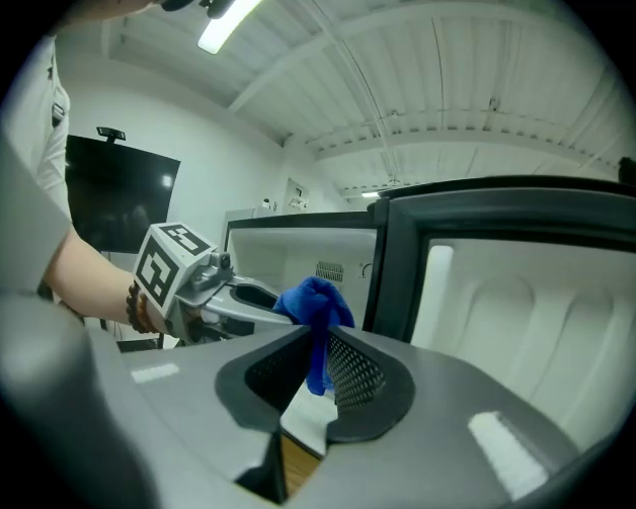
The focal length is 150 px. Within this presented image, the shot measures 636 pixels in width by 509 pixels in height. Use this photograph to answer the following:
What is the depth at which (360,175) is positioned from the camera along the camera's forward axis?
9.908ft

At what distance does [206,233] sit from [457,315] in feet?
6.20

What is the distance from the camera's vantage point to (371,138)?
1.85 m

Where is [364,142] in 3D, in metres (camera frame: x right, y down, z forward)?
(0.686, -1.686, 1.924)

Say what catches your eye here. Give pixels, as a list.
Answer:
- cloth (318, 344)

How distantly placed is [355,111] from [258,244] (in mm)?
2081

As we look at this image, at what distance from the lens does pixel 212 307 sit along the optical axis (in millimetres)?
126

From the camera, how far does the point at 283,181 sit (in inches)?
79.75

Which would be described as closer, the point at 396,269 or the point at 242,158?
the point at 396,269

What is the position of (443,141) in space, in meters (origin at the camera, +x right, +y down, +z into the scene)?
(1.561, -1.415, 1.300)

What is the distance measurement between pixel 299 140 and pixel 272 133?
0.43 m

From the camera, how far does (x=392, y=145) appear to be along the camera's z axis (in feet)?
5.53

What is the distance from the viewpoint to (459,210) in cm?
6.4

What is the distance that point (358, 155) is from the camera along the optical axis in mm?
2114

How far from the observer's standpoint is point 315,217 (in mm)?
208

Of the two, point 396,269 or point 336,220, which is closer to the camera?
point 396,269

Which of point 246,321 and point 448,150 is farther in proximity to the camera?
point 448,150

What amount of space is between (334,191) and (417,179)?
1.91m
